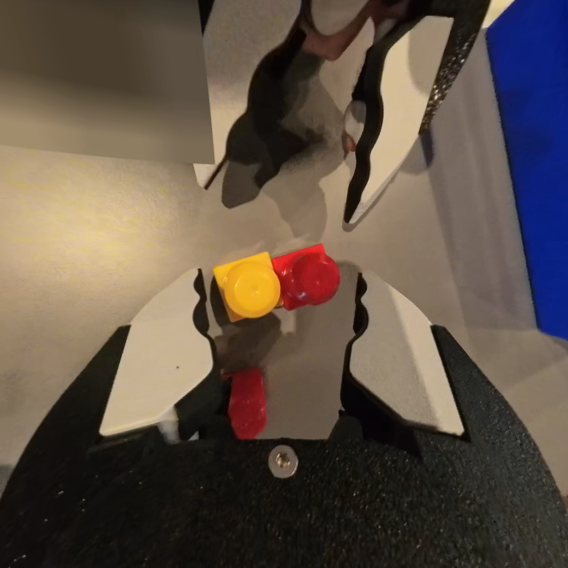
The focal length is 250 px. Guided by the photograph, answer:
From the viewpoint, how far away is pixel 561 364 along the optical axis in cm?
25.5

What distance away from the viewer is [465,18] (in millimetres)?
104

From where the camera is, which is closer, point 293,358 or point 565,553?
point 565,553

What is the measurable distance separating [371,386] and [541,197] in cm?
24.9

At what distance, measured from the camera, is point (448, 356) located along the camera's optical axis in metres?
0.07

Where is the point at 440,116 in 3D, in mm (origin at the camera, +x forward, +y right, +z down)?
(200, 123, -131)

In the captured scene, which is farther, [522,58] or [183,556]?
[522,58]

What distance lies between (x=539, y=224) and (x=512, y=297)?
0.07m

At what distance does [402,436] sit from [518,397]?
28.5 centimetres

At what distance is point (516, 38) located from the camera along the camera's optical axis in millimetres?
186

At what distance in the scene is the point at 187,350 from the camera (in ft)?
0.25

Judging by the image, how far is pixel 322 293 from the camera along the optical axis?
126 millimetres

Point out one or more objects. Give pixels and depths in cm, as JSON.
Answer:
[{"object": "yellow block", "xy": [246, 288], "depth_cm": 11.6}, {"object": "blurred red block", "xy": [248, 407], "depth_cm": 14.3}, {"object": "blue box", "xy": [539, 152], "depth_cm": 19.5}, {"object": "pale table", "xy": [82, 249], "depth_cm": 14.9}]

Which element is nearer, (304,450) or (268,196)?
(304,450)

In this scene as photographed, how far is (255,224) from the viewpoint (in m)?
0.17

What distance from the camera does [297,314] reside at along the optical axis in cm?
18.5

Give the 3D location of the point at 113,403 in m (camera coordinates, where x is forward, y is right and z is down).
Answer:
(0.061, -0.043, 0.030)

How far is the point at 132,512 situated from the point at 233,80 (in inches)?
5.25
